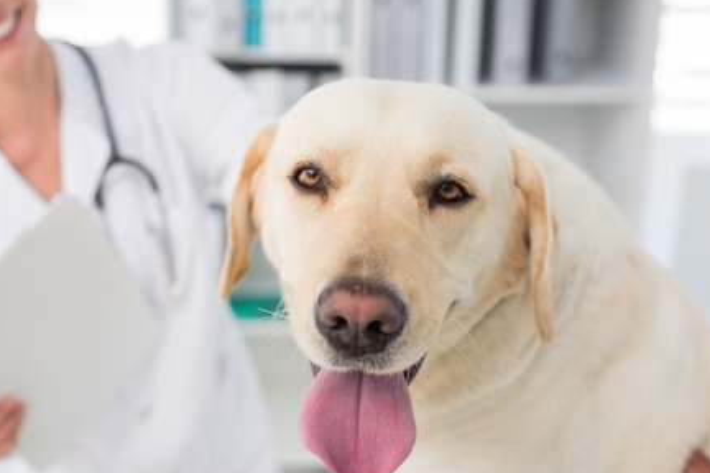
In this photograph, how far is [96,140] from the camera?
1.19 m

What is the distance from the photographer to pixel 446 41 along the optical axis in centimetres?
242

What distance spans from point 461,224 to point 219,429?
2.70 feet

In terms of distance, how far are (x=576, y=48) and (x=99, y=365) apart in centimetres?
192

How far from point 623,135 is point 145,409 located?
180cm

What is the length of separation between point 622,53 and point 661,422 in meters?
2.03

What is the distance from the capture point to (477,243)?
0.67 m

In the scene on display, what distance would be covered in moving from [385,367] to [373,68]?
1916 millimetres

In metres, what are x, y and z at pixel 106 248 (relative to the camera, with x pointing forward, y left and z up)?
(1.06, 0.31, -0.02)

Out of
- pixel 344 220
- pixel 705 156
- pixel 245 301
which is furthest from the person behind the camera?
pixel 705 156

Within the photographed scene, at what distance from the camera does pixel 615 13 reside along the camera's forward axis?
2.61m

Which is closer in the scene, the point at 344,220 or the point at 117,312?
the point at 344,220

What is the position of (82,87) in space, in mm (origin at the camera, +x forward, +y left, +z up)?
(1226, 395, 216)

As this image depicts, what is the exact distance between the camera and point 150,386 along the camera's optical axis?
1263 mm

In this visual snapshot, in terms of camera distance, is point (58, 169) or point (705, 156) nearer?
point (58, 169)

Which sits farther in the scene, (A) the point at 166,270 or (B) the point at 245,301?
(B) the point at 245,301

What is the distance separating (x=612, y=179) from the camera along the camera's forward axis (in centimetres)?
266

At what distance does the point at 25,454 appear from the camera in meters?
1.10

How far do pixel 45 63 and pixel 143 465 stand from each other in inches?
23.8

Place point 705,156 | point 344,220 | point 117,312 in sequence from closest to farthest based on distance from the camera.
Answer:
point 344,220 → point 117,312 → point 705,156

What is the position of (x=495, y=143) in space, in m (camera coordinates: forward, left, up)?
(0.68, -0.11, 0.07)

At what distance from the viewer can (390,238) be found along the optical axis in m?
0.61

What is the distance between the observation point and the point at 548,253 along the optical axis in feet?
2.17
